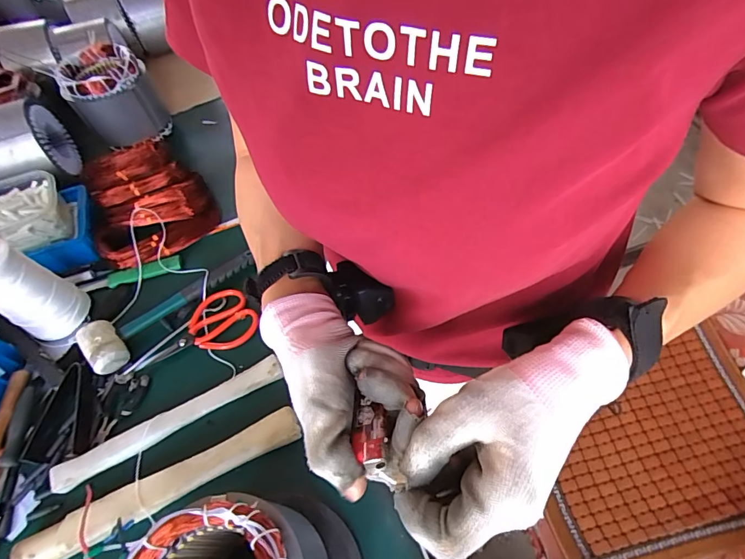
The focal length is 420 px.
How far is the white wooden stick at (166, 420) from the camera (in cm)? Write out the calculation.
Edge pixels: (50, 485), (279, 367)
Real size ≈ 34.7 cm
Size in the image = √((279 - 50)² + (485 - 367)²) = 258 px
Depth = focal length · real size / size in the image = 420 · 34.7 / 258 = 56.5 cm
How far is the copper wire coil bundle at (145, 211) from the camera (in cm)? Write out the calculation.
Edge pixels: (95, 239), (214, 199)
Real size ≈ 24.0 cm
Size in the image = √((214 - 95)² + (239 - 199)²) = 126 px
Depth = focal length · real size / size in the image = 420 · 24.0 / 126 = 80.0 cm
